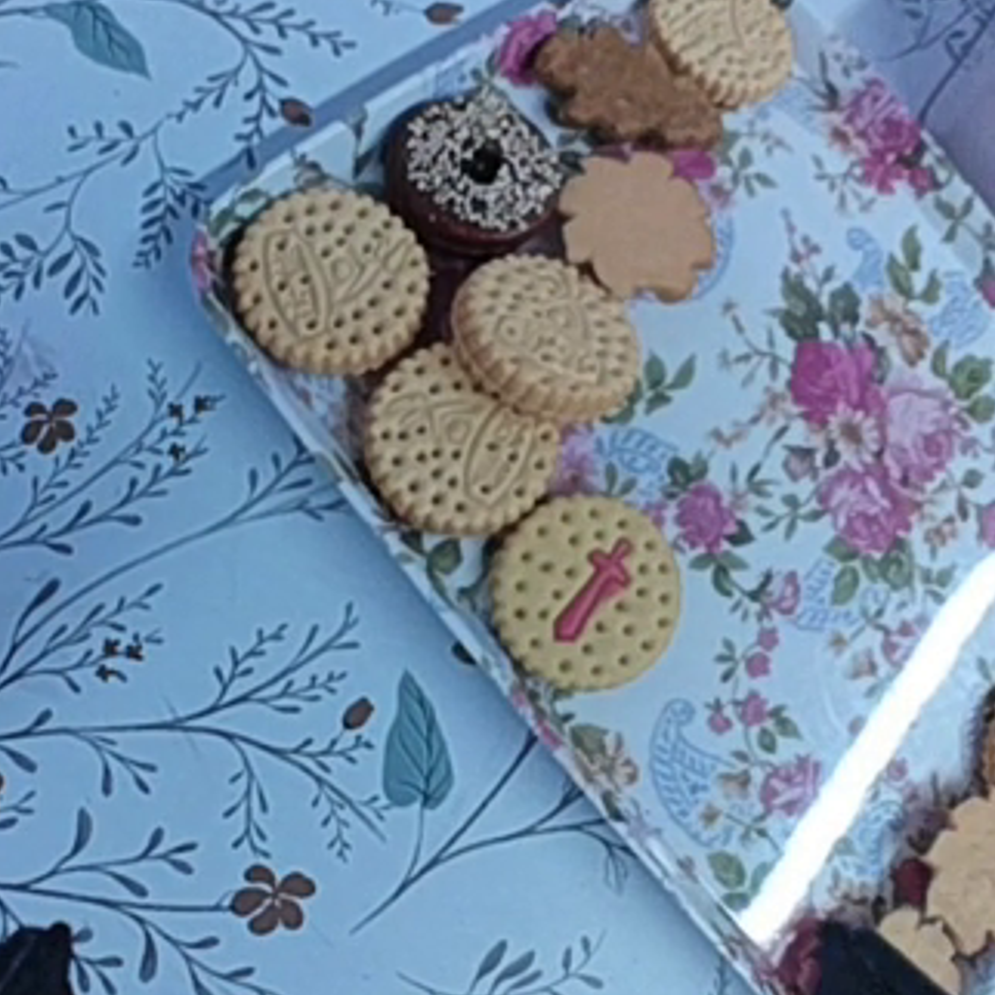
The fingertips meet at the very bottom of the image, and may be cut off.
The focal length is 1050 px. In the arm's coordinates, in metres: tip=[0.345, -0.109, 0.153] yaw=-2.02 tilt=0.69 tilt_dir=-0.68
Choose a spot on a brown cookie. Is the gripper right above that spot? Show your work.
Brown cookie: pixel (619, 88)
Where the gripper would land: (328, 820)
Error right in the image ≈ 0.077 m
Error up in the image ≈ 0.195 m
Image right, in the arm's axes = (cos(yaw), sin(yaw)) = (cos(-2.02), sin(-2.02)) = (-0.434, -0.901)
Image up, in the arm's axes = (-sin(yaw), cos(yaw)) = (0.901, -0.434)
Move = error right × image right + error up × image up = 0.077 × (-0.434, -0.901) + 0.195 × (0.901, -0.434) = (0.142, -0.154) m
New position = tip + move = (0.345, -0.109) + (0.142, -0.154) = (0.487, -0.263) m
Distance to move = √(0.142² + (-0.154)²) = 0.209 m
Lined up (within 0.02 m)? 0.209 ≥ 0.02, so no
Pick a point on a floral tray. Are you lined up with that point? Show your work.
Floral tray: pixel (838, 434)
Where the gripper would land: (328, 820)
Error right in the image ≈ 0.140 m
Error up in the image ≈ 0.099 m
Image right, in the arm's axes = (cos(yaw), sin(yaw)) = (cos(-2.02), sin(-2.02)) = (-0.434, -0.901)
Image up, in the arm's axes = (-sin(yaw), cos(yaw)) = (0.901, -0.434)
Move = error right × image right + error up × image up = 0.140 × (-0.434, -0.901) + 0.099 × (0.901, -0.434) = (0.028, -0.169) m
New position = tip + move = (0.345, -0.109) + (0.028, -0.169) = (0.373, -0.278) m
Distance to move = √(0.028² + (-0.169)²) = 0.171 m
Lined up (within 0.02 m)? 0.171 ≥ 0.02, so no
